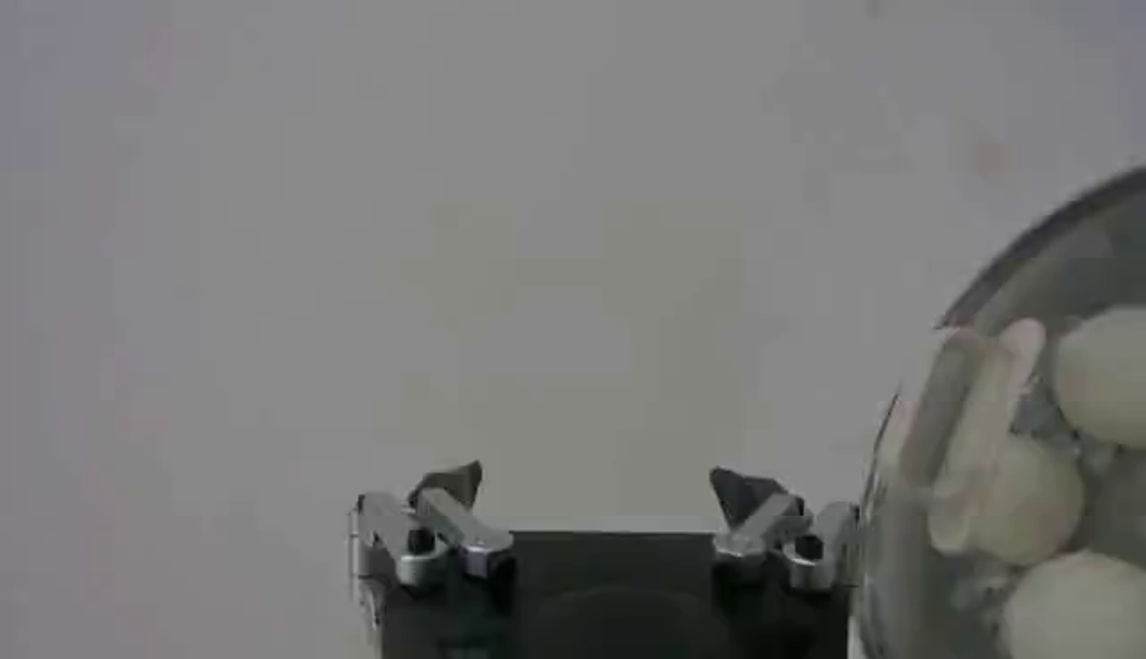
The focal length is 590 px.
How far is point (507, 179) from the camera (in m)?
0.63
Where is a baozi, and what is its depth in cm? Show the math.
Position in the image: (1103, 378)
Edges: (1098, 314), (1098, 439)
Size in pixels = 439 − 314 = 125 px
Real size ≈ 6.9 cm
Distance = focal length × real size ÷ size in pixels = 590 × 6.9 ÷ 125 = 32.6 cm
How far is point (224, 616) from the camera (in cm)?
61.6
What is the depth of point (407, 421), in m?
0.63
